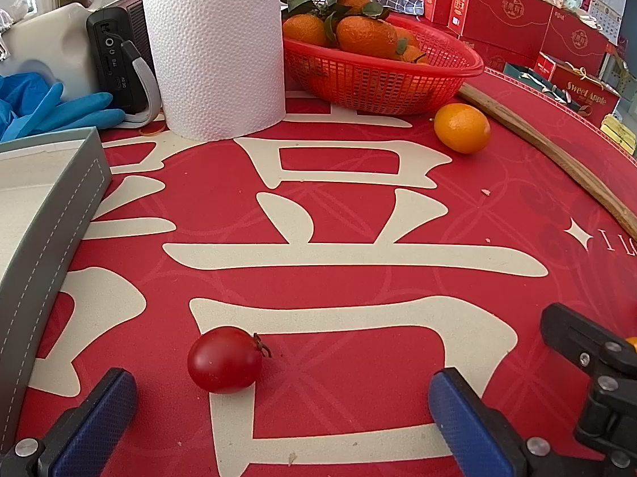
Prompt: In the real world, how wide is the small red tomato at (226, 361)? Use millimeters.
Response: around 22 millimeters

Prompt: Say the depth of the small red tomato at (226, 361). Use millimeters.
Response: around 100 millimeters

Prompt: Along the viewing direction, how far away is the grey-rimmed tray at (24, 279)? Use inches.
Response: around 4.2 inches

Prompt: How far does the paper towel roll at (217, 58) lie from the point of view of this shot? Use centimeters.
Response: around 15.8 centimeters

